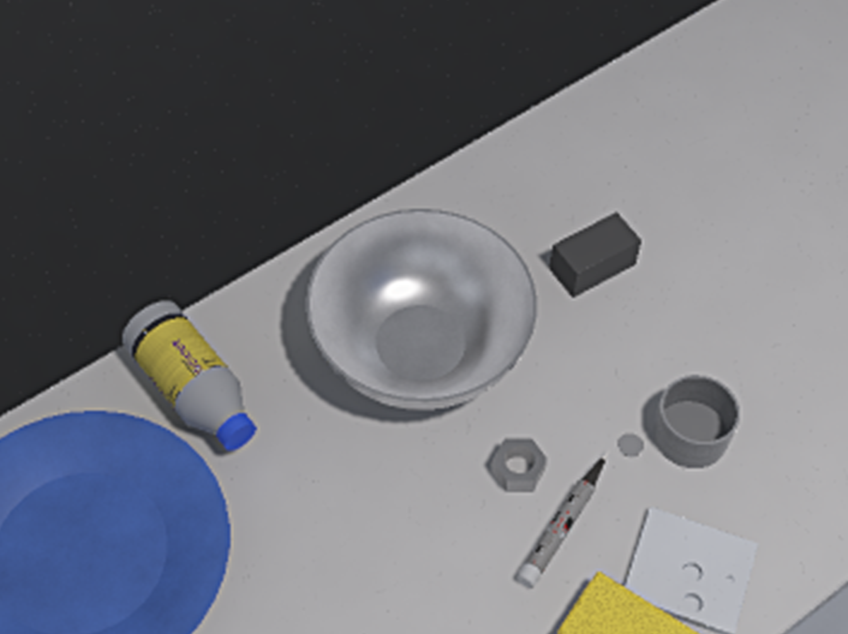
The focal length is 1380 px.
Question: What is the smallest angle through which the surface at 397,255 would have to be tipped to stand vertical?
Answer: 37 deg.

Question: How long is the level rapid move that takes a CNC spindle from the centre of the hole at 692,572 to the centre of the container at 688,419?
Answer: 0.125 m.

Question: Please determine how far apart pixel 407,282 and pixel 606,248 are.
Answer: 0.176 m.

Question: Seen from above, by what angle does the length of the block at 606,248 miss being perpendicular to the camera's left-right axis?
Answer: 56 deg.

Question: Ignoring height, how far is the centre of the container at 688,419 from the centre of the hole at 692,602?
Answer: 0.150 m.

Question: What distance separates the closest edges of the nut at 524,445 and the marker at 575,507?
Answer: 0.026 m.

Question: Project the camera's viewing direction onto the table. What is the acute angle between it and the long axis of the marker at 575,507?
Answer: 31 deg.

